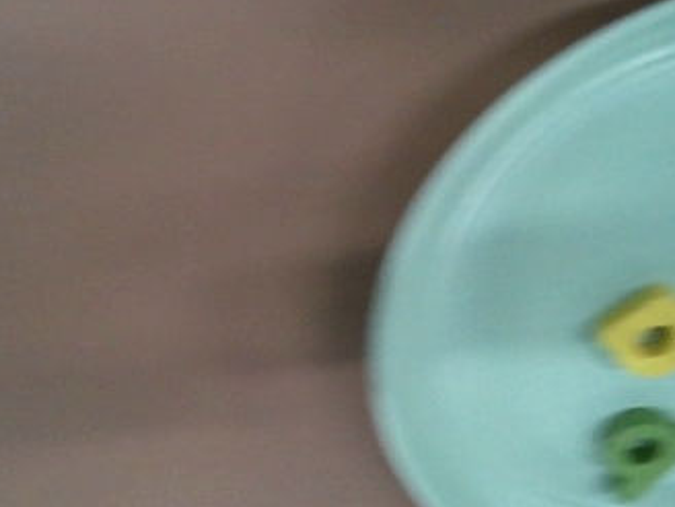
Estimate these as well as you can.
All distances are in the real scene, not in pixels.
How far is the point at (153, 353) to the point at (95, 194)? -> It's about 5.6 cm.
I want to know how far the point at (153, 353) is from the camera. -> I'd say 25.2 cm.
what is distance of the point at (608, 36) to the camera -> It's roughly 18.0 cm from the lens.
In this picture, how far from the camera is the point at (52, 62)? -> Maybe 21.1 cm.
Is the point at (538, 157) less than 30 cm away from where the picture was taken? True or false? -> True.
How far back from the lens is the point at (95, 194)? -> That's 22.8 cm.
